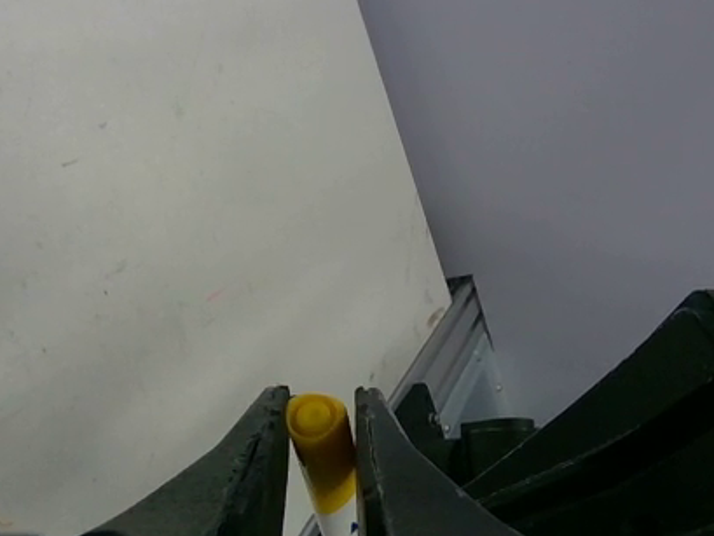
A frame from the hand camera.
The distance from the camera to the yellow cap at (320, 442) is 132 millimetres.
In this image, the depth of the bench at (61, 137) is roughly 339 millimetres.
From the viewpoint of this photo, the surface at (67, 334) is 324 millimetres away.
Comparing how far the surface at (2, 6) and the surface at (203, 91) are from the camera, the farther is the surface at (203, 91).
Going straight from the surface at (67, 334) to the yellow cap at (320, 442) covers 232 millimetres.
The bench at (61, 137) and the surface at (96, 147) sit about 21 millimetres from each other.
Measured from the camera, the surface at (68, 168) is 340 millimetres away.
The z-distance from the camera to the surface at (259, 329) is 449 millimetres.
